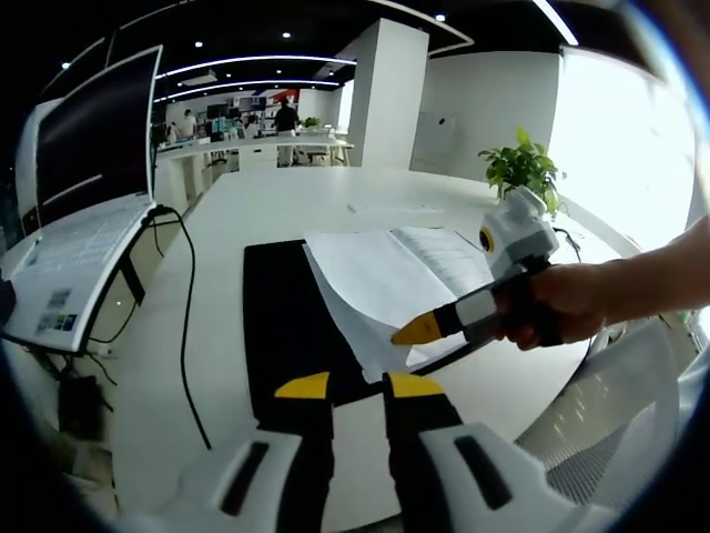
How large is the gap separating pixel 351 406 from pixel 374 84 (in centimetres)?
306.7

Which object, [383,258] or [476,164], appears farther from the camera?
[476,164]

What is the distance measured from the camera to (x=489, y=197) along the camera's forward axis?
1.044 m

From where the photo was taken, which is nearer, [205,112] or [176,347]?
[176,347]

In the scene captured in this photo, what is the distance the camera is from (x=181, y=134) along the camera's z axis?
322.0cm

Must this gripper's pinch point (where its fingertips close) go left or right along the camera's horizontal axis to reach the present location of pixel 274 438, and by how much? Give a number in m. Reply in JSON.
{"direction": "left", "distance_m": 0.030}

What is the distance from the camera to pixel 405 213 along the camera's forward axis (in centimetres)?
62.5

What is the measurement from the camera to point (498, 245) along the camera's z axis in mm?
184

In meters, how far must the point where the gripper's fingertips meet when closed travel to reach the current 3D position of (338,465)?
0.116

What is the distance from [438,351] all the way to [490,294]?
0.393 feet

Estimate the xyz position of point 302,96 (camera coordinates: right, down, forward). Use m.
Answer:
(-1.557, -4.779, 5.154)

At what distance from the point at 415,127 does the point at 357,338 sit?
10.742 ft

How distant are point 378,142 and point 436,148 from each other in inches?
39.41

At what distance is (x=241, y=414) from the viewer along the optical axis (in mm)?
169

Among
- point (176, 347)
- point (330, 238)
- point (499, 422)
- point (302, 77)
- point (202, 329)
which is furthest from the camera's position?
point (302, 77)

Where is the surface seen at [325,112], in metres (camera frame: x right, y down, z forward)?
(-0.917, -4.371, 5.573)

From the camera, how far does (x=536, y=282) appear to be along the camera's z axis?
0.150 meters

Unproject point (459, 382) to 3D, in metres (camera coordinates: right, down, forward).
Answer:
(0.115, 0.131, 0.223)

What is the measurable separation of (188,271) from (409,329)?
0.366 meters

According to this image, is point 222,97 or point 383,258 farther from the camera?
point 222,97

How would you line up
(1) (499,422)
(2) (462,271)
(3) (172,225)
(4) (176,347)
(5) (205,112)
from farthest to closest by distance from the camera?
1. (5) (205,112)
2. (3) (172,225)
3. (2) (462,271)
4. (4) (176,347)
5. (1) (499,422)

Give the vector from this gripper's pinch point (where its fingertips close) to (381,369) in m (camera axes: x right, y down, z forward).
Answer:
(0.021, 0.051, 0.118)

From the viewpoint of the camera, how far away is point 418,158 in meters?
3.454

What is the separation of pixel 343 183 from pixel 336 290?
586mm

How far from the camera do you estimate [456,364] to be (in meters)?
0.244

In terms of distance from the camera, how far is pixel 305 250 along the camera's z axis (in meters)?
0.414

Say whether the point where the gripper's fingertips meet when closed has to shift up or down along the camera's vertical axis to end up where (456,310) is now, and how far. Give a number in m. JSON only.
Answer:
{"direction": "up", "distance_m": 0.022}
